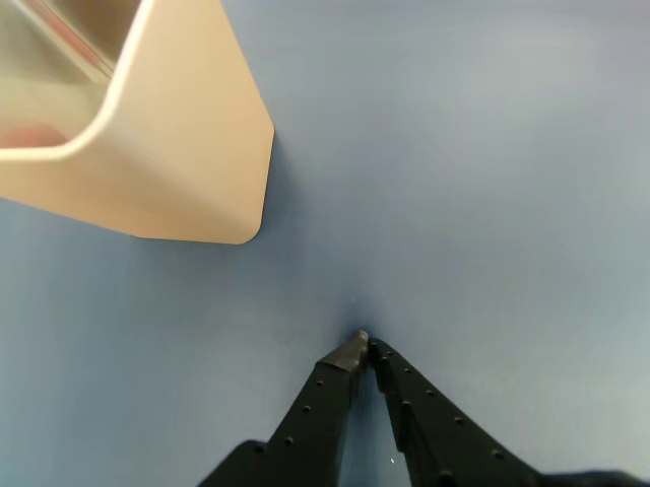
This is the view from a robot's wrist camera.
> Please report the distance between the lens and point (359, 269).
Approx. 13.2cm
